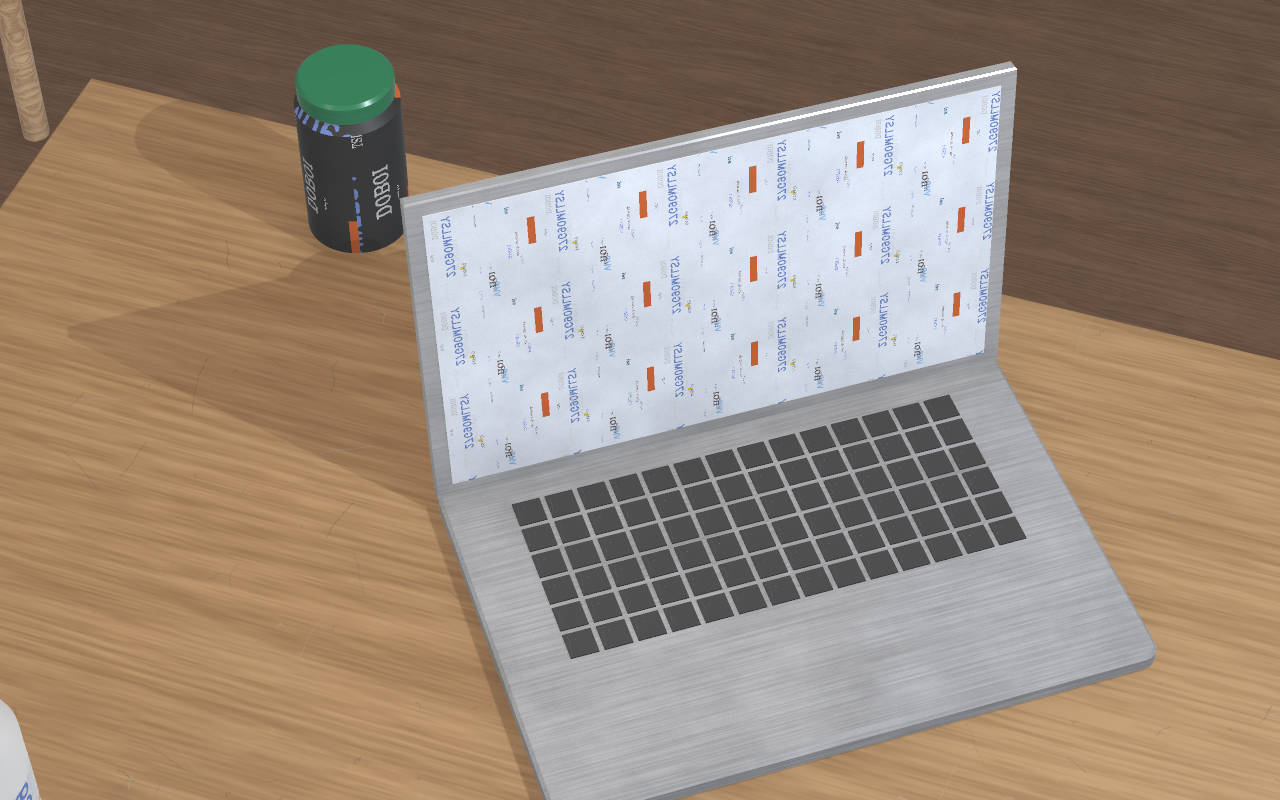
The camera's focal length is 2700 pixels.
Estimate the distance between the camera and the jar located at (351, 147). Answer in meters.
1.58 metres
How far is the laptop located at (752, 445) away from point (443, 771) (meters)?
0.27 metres
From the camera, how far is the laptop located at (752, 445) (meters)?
1.53 metres
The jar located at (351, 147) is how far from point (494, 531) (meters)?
0.25 metres
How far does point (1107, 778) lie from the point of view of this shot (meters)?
1.40 metres
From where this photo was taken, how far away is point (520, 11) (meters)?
2.98 metres
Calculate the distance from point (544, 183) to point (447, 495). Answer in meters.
0.21 metres
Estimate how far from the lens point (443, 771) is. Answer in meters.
1.40 metres
